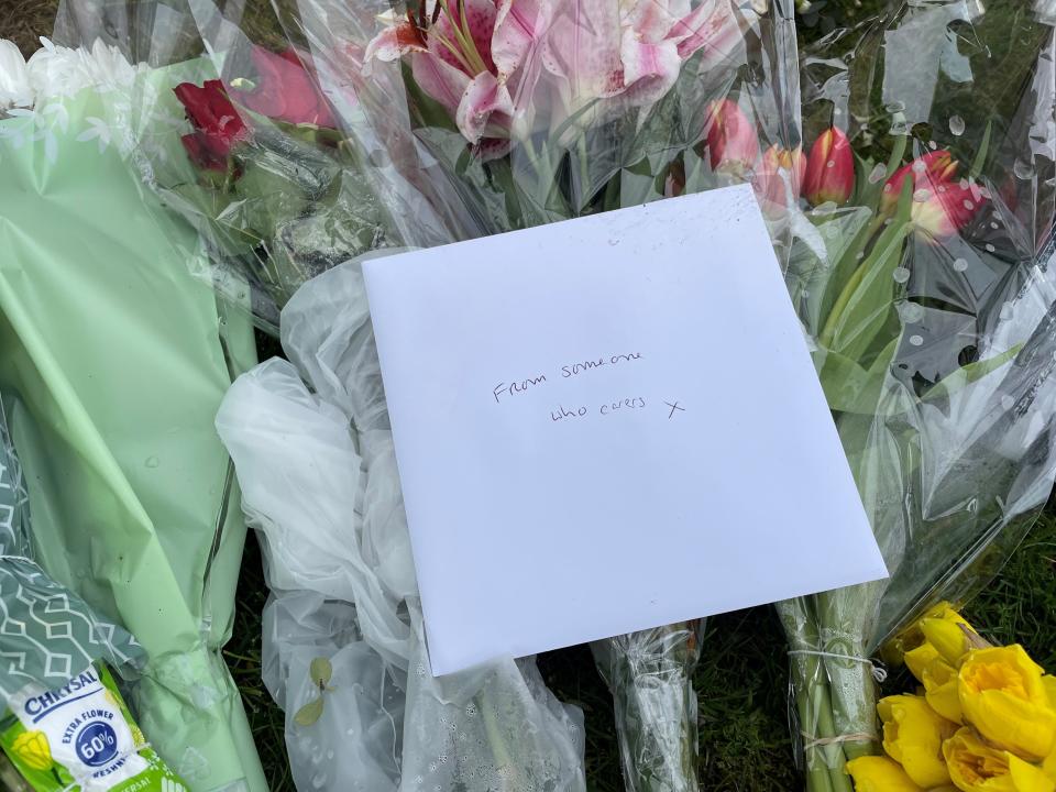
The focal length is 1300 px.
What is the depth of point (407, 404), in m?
0.501
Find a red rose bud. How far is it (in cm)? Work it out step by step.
Position in the image: (286, 90)
Endpoints: (250, 55), (332, 127)
Size in pixels = sqrt((332 - 250)**2 + (127 - 55)**2) = 109 px
Actual size ~ 4.4 cm
Distance = focal length * actual size / size in pixels = 1300 * 4.4 / 109 = 52.5 cm
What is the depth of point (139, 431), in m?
0.534
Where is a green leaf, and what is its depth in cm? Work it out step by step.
Position in the image: (869, 292)
Endpoints: (843, 353), (911, 179)
Size in pixels = sqrt((911 - 843)**2 + (353 - 179)**2) = 187 px
Actual size ~ 7.2 cm
Distance = focal length * actual size / size in pixels = 1300 * 7.2 / 187 = 50.1 cm
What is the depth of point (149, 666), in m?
0.511
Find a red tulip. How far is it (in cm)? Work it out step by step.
Position in the image: (935, 195)
Endpoints: (891, 177), (978, 212)
Size in pixels = sqrt((978 - 891)**2 + (212 - 177)**2) = 94 px
Actual size ~ 3.6 cm
Distance = focal length * actual size / size in pixels = 1300 * 3.6 / 94 = 49.8 cm
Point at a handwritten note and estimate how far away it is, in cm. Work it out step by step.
Position in the image: (609, 429)
Endpoints: (385, 376), (856, 491)
Size in pixels = sqrt((856 - 385)**2 + (491 - 376)**2) = 485 px
Actual size ~ 18.5 cm
Distance = focal length * actual size / size in pixels = 1300 * 18.5 / 485 = 49.6 cm
